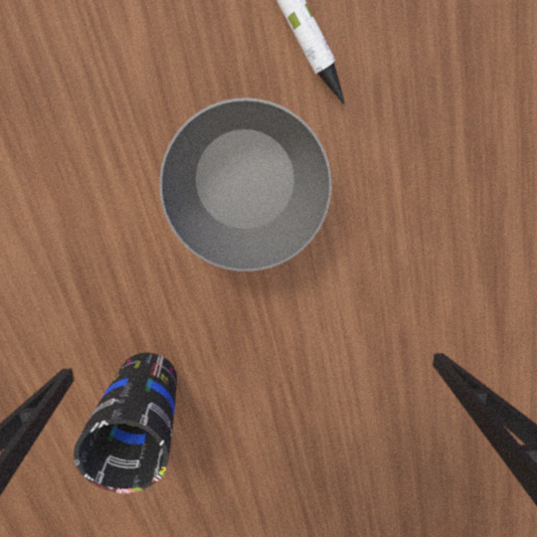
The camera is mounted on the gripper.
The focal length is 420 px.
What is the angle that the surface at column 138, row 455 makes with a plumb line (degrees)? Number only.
4

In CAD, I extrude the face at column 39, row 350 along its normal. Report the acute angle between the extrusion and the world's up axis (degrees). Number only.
0

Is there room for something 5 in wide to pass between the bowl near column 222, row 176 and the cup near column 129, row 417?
nope

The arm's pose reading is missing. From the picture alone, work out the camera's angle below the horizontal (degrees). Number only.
70

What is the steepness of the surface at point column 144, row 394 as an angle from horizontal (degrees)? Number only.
86

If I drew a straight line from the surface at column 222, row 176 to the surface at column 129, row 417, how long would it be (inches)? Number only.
5

